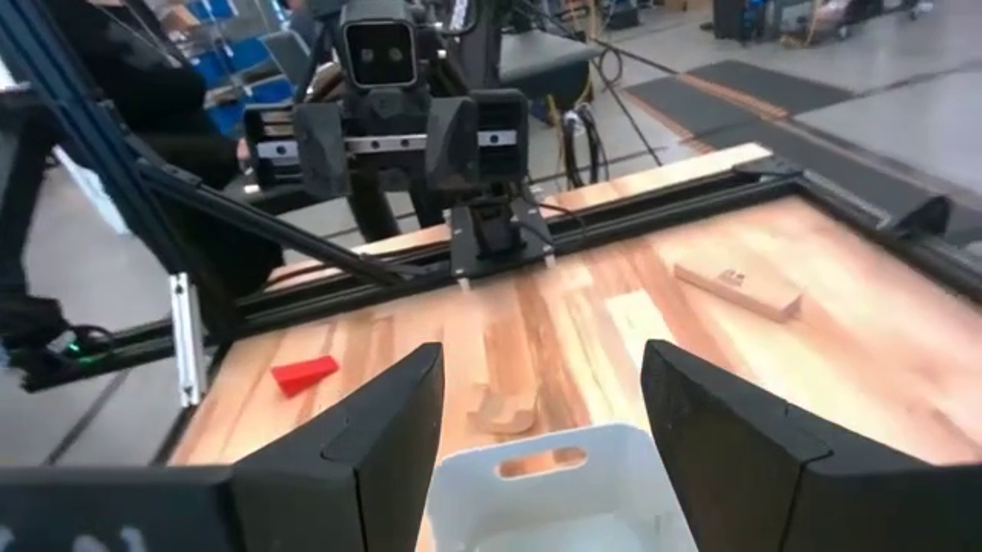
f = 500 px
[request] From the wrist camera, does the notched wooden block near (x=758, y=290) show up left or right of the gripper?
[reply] Right
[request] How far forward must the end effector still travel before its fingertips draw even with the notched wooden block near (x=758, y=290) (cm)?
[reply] 32.9 cm
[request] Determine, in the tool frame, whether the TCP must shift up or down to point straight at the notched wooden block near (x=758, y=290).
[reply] Down
